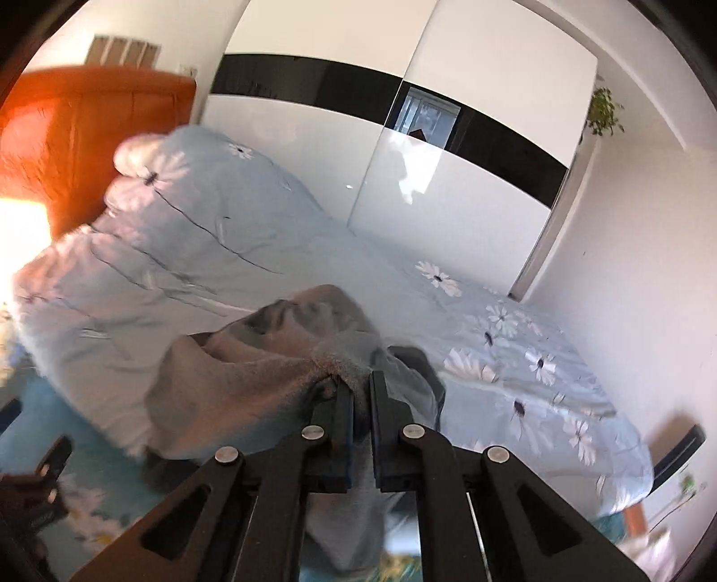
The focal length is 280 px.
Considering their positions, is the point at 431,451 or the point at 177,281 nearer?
the point at 431,451

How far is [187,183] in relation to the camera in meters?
0.559

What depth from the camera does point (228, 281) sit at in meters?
0.549

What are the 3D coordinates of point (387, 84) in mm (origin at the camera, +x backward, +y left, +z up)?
(-973, -139, 1050)

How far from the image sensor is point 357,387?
110 mm

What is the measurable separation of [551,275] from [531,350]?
2.806 ft

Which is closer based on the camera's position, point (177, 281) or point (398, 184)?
point (177, 281)

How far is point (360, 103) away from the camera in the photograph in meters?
1.029

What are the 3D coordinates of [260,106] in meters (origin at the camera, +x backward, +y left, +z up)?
(-0.999, 0.471, 0.971)

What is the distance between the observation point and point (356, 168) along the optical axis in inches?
45.47

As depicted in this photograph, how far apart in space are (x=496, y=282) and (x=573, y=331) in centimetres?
53.8

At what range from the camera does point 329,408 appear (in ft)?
0.310

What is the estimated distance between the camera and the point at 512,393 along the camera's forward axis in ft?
1.804

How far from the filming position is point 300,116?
1.029 metres

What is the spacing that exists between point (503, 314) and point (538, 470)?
713 mm

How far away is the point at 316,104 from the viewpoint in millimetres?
1039

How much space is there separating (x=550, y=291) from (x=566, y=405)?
1032 mm

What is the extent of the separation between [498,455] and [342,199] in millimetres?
1302

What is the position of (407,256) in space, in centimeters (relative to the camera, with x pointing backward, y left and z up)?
(-110.0, -20.3, 21.0)

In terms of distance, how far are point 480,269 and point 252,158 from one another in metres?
1.192

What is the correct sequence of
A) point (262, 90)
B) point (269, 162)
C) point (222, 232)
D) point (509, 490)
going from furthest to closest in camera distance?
point (262, 90), point (269, 162), point (222, 232), point (509, 490)

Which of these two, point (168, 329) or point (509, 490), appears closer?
point (509, 490)

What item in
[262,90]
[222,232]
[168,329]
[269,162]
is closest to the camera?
[168,329]
